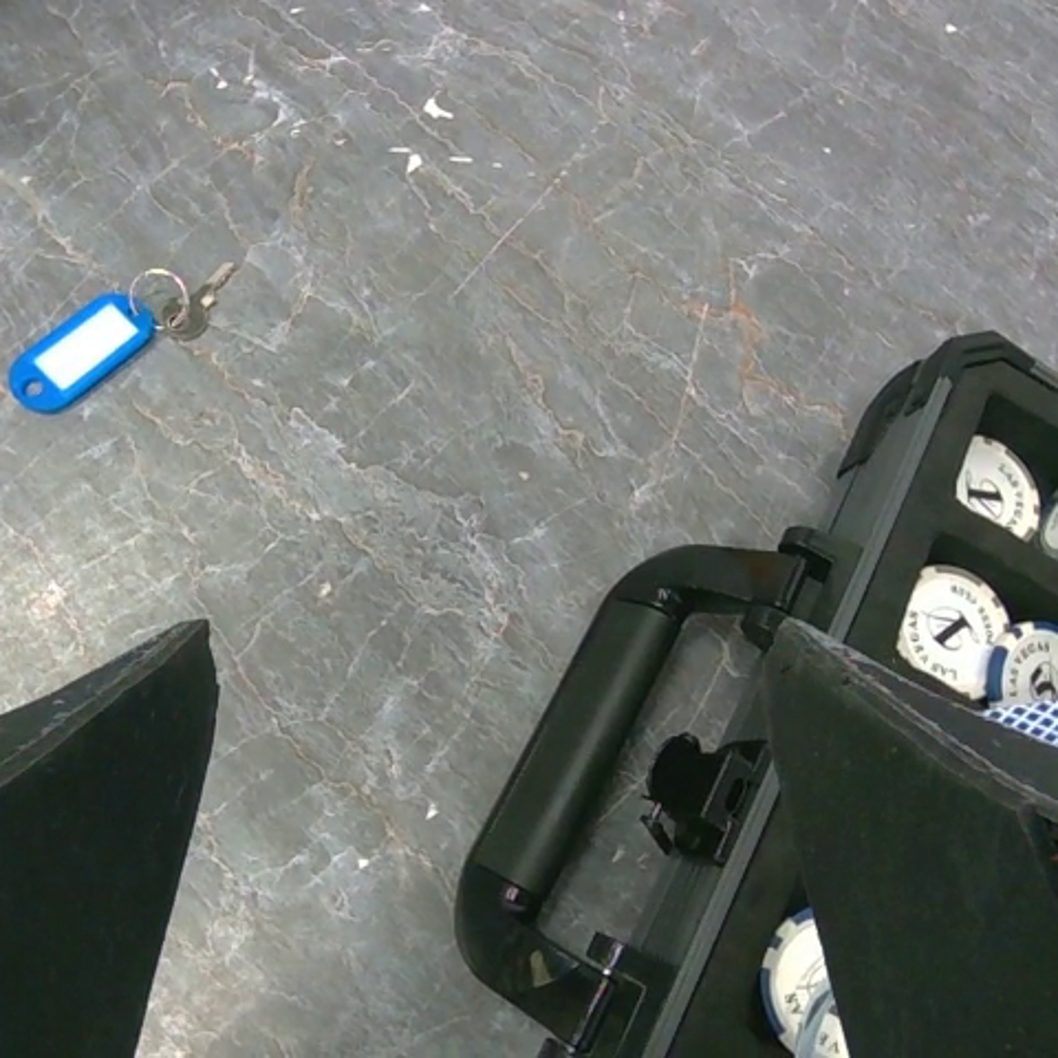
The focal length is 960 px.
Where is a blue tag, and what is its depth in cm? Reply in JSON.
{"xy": [102, 336], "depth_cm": 29.6}
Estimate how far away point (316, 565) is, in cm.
29.1
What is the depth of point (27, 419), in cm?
28.8
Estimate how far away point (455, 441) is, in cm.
31.0
